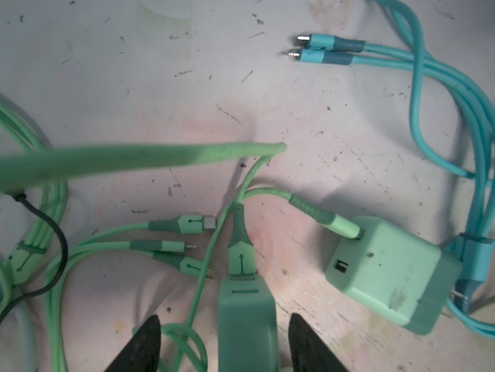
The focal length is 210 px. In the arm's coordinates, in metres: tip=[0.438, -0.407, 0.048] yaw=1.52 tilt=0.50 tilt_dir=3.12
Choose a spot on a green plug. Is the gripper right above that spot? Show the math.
Green plug: pixel (245, 322)
Spot straight below the gripper: (220, 324)
Error right in the image ≈ 0.010 m
Error up in the image ≈ 0.004 m
Image right, in the arm's axes = (cos(yaw), sin(yaw)) = (cos(1.52), sin(1.52)) = (0.051, 0.999)
Image up, in the arm's axes = (-sin(yaw), cos(yaw)) = (-0.999, 0.051)
Move = error right × image right + error up × image up = 0.010 × (0.051, 0.999) + 0.004 × (-0.999, 0.051) = (-0.003, 0.010) m
Target = tip + move = (0.438, -0.407) + (-0.003, 0.010) = (0.435, -0.397) m
Length of the move = √((-0.003)² + 0.010²) = 0.010 m
Lined up (within 0.02 m)? 0.010 < 0.02, so yes
